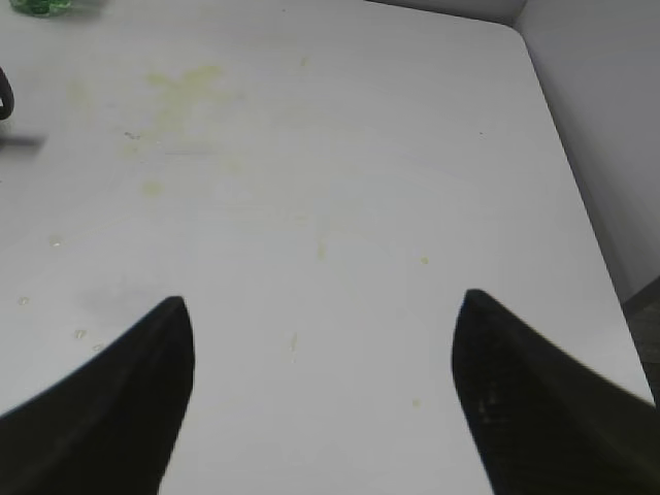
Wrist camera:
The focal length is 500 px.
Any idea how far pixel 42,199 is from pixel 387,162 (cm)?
around 27.3 centimetres

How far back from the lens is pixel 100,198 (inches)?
around 14.8 inches

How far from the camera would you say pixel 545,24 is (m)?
around 0.593 metres

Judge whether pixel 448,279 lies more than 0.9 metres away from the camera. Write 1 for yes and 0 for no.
0

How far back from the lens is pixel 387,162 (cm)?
around 45.0 centimetres

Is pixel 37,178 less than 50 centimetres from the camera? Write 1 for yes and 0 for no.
1

